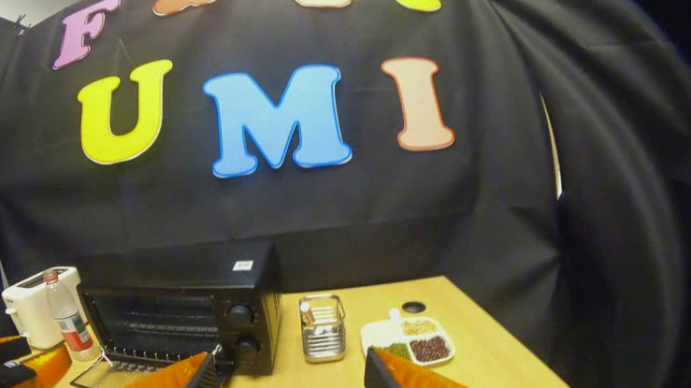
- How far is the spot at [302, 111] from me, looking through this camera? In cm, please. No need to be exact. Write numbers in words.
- Seventy-four centimetres
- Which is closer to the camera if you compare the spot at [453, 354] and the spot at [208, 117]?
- The spot at [453, 354]
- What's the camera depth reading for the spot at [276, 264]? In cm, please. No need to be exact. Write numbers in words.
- Sixty centimetres
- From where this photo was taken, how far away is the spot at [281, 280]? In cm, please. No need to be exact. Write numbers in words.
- Seventy-four centimetres
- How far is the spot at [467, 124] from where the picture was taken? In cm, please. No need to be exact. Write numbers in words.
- Seventy-nine centimetres
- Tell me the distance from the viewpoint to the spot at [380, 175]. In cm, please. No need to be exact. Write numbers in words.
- Seventy-seven centimetres
